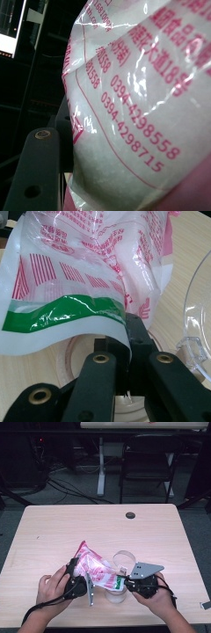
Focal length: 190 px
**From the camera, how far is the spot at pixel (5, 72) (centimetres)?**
181.7

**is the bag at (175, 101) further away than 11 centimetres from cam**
no

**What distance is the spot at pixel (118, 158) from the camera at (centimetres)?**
6.1

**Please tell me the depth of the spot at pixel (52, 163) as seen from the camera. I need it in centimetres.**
6.3

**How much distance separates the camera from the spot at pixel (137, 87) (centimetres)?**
5.6

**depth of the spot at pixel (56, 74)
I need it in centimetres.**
184.0

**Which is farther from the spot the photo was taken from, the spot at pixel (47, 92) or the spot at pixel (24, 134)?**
spot at pixel (47, 92)

